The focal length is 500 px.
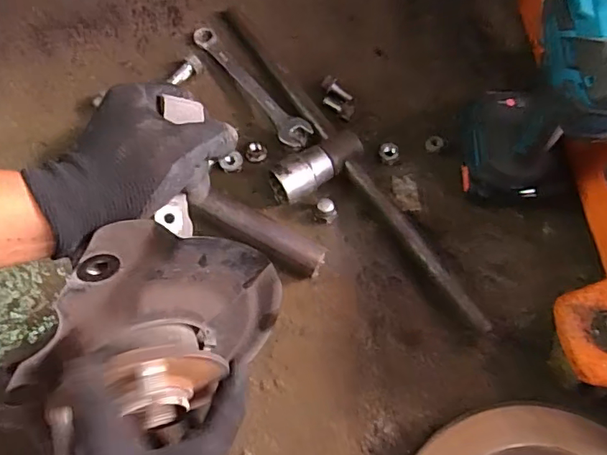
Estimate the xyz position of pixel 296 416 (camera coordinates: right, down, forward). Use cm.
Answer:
(-0.6, 16.7, 43.9)

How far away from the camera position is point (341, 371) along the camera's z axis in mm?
452

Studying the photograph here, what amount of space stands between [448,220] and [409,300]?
96 millimetres

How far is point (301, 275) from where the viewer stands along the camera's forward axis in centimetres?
46.4

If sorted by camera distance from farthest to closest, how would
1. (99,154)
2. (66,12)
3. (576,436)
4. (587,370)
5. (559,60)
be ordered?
(66,12)
(576,436)
(587,370)
(559,60)
(99,154)

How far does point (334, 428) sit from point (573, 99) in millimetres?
317

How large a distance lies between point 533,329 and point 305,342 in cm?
20.7

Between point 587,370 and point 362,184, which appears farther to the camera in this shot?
point 362,184

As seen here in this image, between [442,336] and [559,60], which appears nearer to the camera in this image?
[559,60]

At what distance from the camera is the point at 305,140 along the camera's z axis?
0.515 metres

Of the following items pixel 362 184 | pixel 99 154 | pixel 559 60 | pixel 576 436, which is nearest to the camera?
pixel 99 154

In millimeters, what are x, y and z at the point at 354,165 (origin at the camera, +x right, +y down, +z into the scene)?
(51, -63, 501)

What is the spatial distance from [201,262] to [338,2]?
0.431m

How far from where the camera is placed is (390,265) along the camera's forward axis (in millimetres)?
483

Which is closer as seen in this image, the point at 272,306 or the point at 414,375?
the point at 272,306

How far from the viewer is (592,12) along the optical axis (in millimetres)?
303

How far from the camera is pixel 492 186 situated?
46.8cm

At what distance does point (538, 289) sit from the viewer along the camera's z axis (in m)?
0.463

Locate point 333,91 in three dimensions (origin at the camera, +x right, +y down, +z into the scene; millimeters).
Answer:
(33, -150, 548)

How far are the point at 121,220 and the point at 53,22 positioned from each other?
0.442 m

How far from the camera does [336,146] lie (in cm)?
50.3

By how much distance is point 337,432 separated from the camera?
1.419ft

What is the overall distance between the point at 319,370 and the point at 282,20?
1.382 ft
